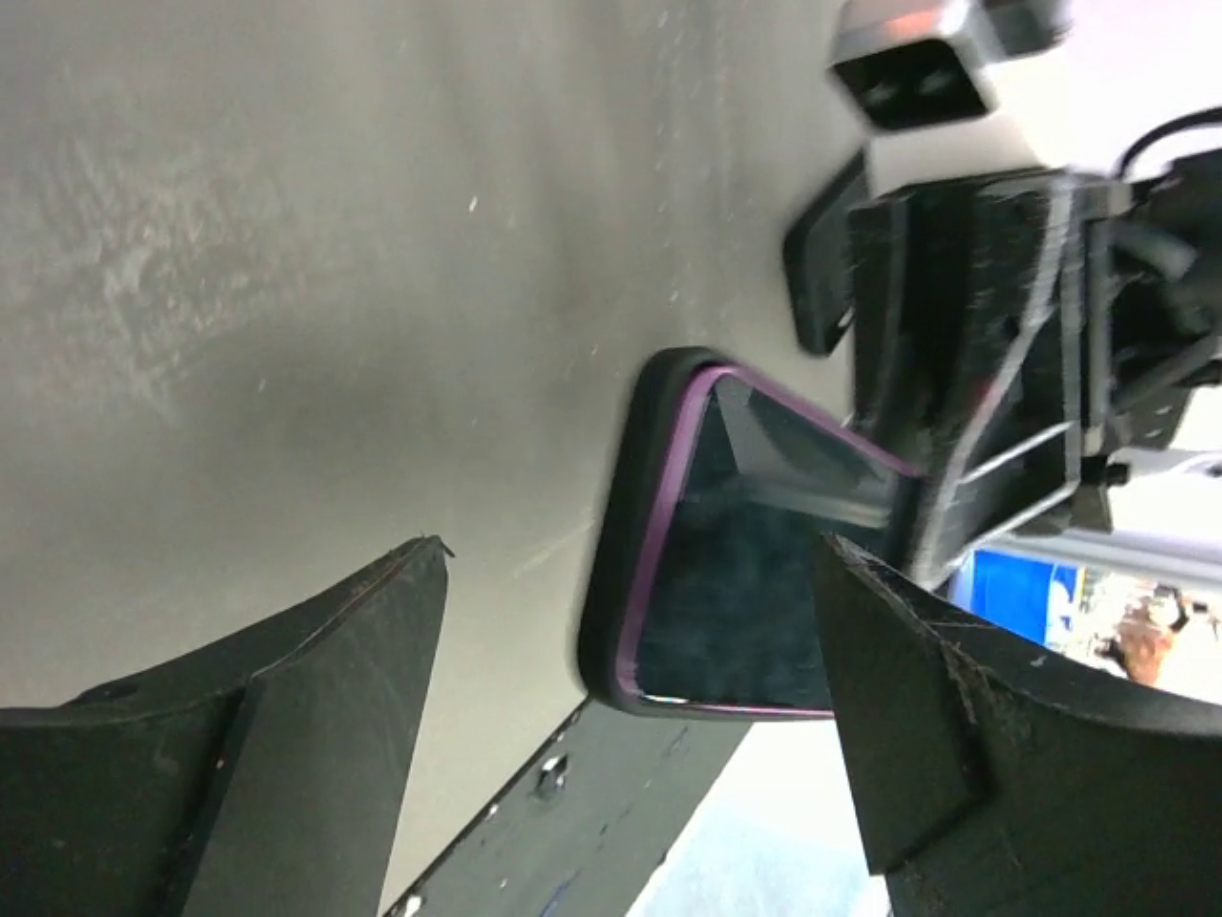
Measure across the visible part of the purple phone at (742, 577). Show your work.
Physical span: about 7.2 cm
Edge pixels: (710, 714), (786, 393)
Span in pixels = sqrt((786 - 710)^2 + (714 - 393)^2) = 330 px
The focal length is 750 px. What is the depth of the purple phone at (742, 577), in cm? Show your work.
Depth = focal length * physical span / span in pixels = 750 * 7.2 / 330 = 16.4 cm
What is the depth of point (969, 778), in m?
0.080
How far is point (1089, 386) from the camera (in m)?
0.237
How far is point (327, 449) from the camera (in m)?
0.192
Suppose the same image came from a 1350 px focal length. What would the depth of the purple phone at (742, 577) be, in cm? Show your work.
Depth = focal length * physical span / span in pixels = 1350 * 7.2 / 330 = 29.5 cm
